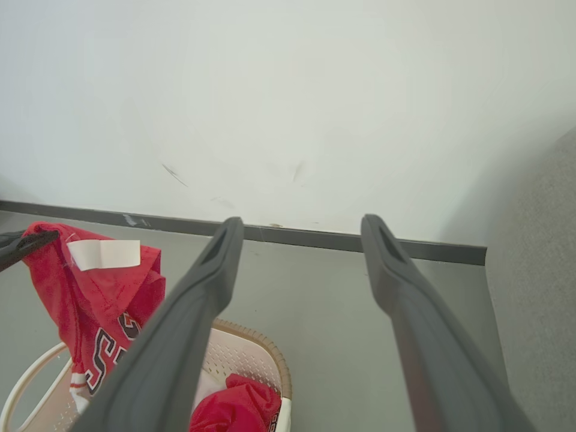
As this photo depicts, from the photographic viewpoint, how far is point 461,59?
1.028 feet

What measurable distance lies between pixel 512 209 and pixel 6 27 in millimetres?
806

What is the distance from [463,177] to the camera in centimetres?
41.2

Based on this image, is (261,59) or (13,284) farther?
(13,284)

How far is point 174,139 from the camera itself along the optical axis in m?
0.533

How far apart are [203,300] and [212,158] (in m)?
0.496

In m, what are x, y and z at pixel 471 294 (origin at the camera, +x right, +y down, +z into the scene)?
(0.303, 0.129, 0.486)

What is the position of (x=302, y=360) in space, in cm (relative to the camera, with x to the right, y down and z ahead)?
(2.2, 21.9, 45.2)

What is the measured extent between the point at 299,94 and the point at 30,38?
18.49 inches

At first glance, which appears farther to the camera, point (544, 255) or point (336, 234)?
point (336, 234)

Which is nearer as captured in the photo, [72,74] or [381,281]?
[381,281]

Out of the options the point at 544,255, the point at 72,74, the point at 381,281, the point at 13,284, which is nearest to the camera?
the point at 381,281

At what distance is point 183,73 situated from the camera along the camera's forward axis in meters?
0.432

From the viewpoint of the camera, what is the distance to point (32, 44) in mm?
475

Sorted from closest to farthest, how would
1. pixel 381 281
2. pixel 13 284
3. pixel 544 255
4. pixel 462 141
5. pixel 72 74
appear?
pixel 381 281
pixel 544 255
pixel 462 141
pixel 72 74
pixel 13 284

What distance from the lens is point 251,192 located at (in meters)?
0.575

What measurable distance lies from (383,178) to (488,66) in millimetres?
191

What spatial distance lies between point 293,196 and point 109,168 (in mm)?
433

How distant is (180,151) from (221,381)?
1.293 feet

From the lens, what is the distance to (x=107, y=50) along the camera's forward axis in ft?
1.447

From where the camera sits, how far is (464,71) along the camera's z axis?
32.1 cm

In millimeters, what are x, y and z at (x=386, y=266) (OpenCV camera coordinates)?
(27, 14, 81)

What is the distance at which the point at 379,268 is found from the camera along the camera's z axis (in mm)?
84
